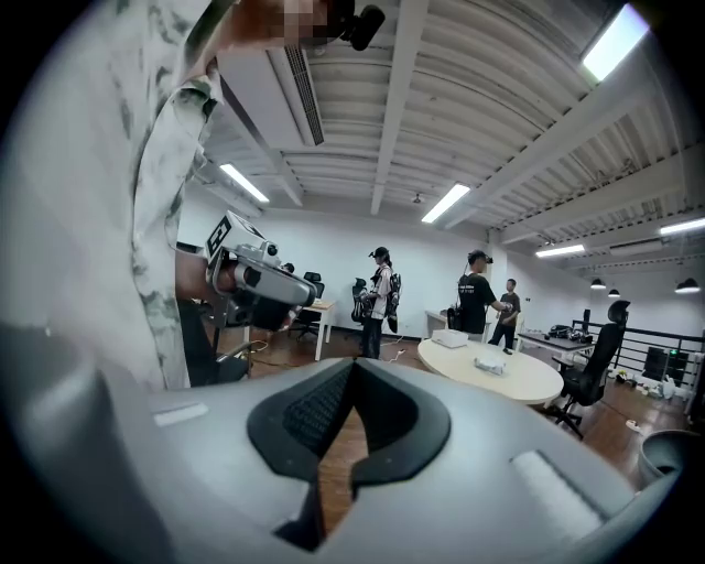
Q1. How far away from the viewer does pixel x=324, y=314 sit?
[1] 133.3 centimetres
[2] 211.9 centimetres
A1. 2

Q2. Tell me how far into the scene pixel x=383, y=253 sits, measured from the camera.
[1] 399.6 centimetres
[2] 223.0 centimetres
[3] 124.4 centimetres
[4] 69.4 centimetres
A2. 2

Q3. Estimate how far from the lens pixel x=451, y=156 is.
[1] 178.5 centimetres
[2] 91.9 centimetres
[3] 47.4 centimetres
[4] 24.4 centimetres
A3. 1

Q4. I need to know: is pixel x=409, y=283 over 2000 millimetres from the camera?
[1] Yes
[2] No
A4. 1

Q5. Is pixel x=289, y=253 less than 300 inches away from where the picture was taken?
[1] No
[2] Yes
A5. 2

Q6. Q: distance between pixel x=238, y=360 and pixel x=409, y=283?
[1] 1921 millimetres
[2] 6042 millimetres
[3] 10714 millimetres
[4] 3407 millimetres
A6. 4

